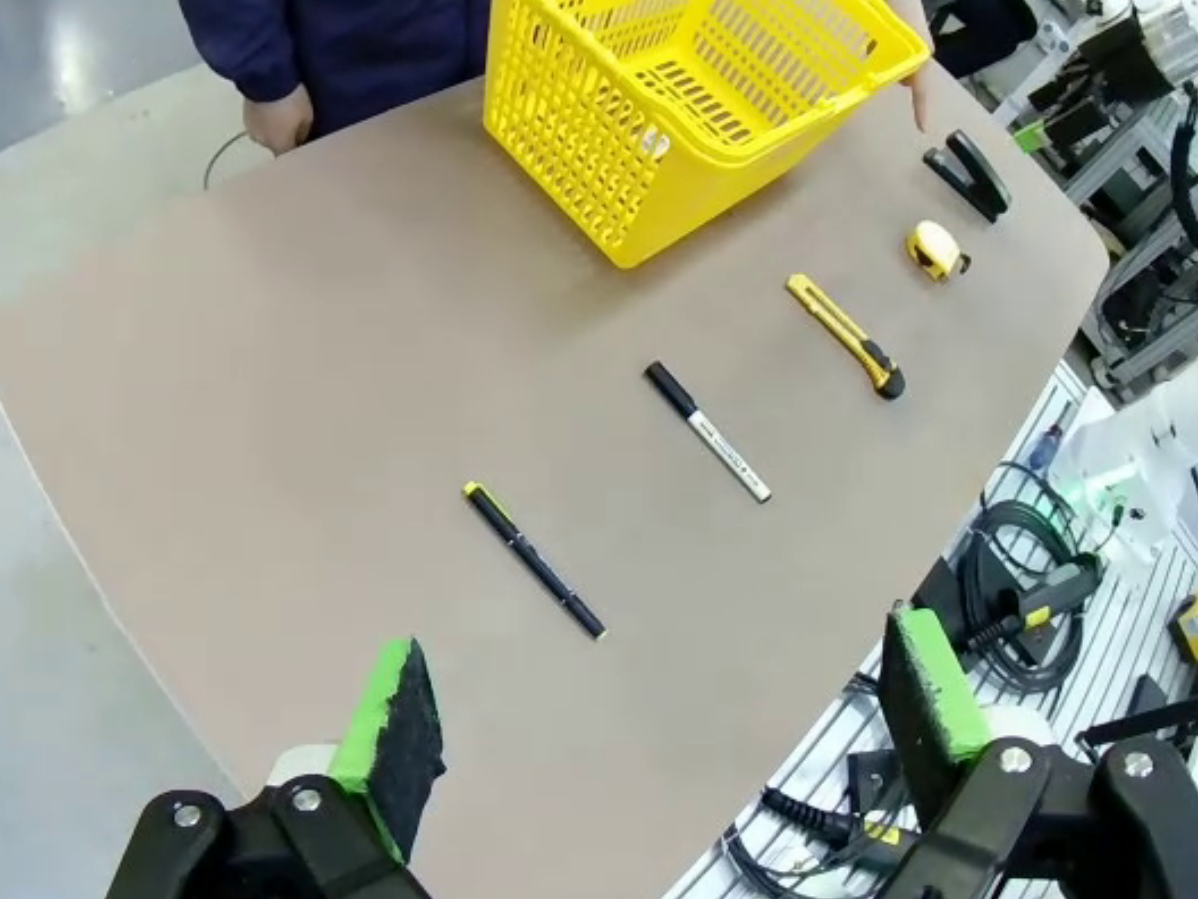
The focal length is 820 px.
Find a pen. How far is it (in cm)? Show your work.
Pixel: (482, 500)
Endpoints: (467, 483), (600, 635)
Size in pixels = √((600 - 467)² + (635 - 483)²) = 202 px
True size ≈ 13.3 cm
Depth = focal length · true size / size in pixels = 820 · 13.3 / 202 = 54.0 cm
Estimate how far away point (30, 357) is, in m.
0.469
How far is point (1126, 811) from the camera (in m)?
0.077
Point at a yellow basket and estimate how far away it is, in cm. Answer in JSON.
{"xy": [684, 46], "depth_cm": 82.3}
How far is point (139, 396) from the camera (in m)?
0.489
